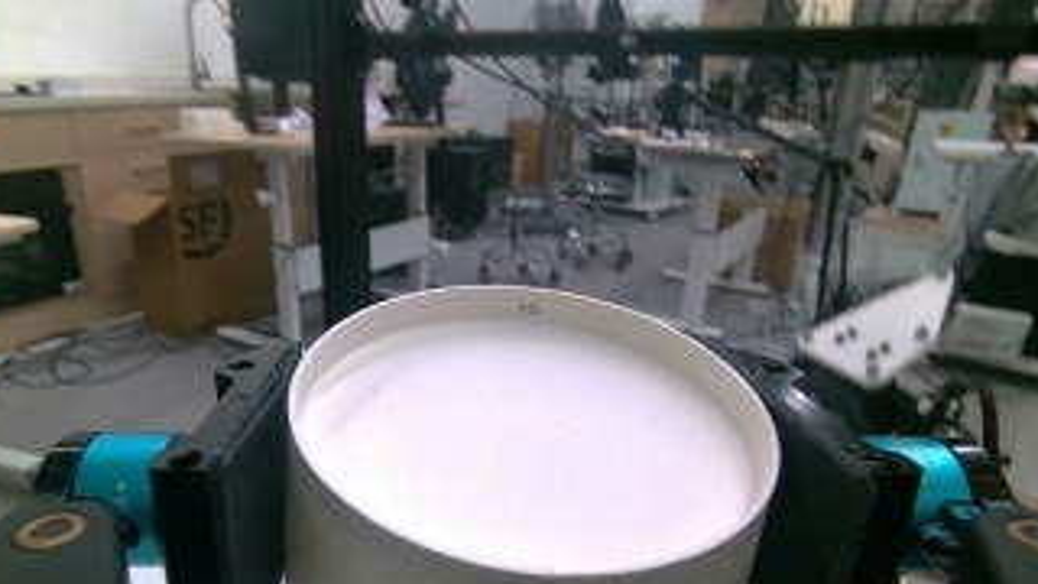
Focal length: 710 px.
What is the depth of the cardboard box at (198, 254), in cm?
243.1
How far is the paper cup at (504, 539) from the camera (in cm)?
6.9
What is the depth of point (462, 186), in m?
3.76
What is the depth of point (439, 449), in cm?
7.4
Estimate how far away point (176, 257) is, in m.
2.38
